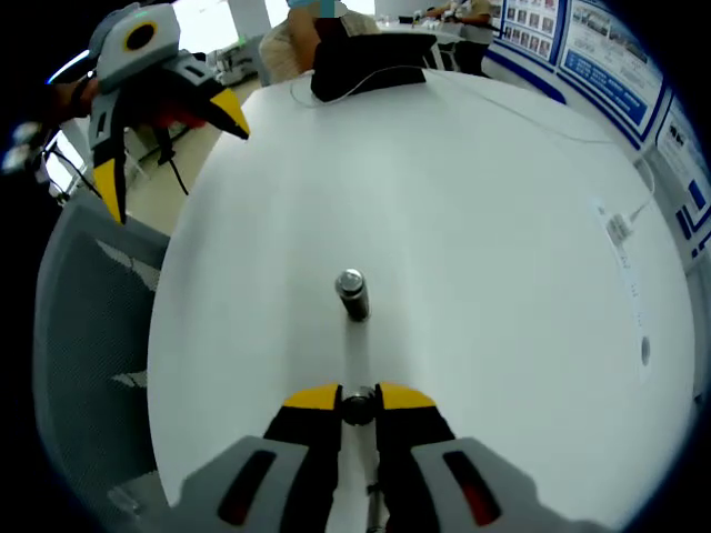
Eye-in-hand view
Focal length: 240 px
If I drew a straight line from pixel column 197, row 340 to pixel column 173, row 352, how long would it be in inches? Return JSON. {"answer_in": 1.4}
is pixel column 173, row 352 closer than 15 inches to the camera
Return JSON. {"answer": true}
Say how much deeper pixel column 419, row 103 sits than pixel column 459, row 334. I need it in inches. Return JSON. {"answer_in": 5.5}
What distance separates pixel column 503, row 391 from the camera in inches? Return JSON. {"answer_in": 5.2}
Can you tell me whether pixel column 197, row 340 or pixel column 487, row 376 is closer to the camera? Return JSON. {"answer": "pixel column 487, row 376"}
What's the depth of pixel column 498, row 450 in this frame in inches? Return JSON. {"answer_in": 4.4}
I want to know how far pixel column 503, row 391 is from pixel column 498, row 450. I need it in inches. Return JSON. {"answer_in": 1.9}
